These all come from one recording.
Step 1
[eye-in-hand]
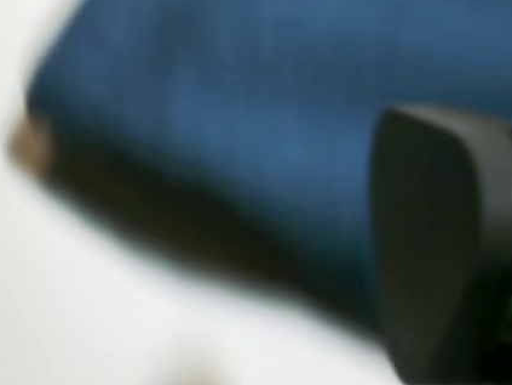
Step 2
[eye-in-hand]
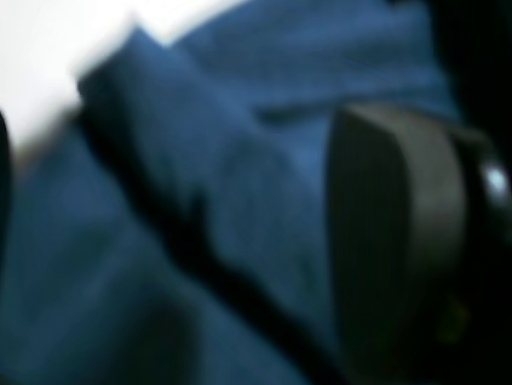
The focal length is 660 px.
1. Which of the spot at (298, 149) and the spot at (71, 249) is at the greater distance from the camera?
the spot at (298, 149)
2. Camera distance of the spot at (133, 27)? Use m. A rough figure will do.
about 0.17 metres
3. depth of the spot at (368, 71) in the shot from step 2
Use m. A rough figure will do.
about 0.21 metres
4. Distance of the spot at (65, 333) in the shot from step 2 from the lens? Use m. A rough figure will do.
about 0.15 metres
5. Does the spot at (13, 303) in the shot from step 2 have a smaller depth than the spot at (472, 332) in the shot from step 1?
no
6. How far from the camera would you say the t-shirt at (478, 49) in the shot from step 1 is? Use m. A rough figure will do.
about 0.22 metres
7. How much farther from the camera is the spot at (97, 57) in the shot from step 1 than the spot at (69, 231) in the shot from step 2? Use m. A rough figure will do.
0.04 metres
